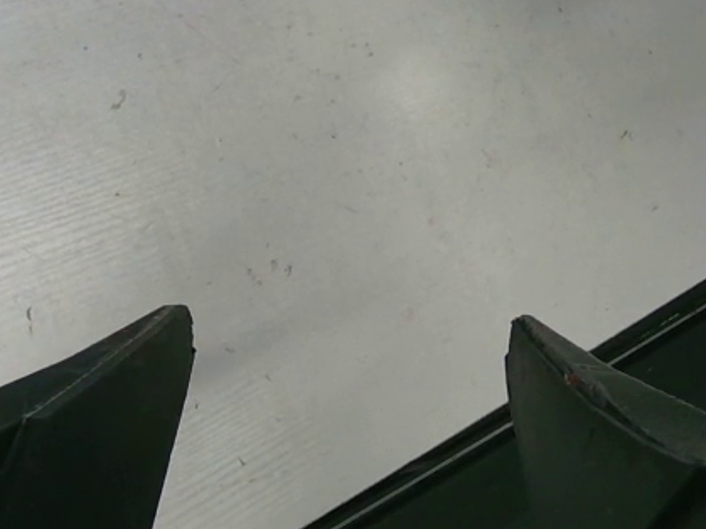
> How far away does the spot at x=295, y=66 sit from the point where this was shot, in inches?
13.0 in
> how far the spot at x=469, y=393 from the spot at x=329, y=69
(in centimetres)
18.3 cm
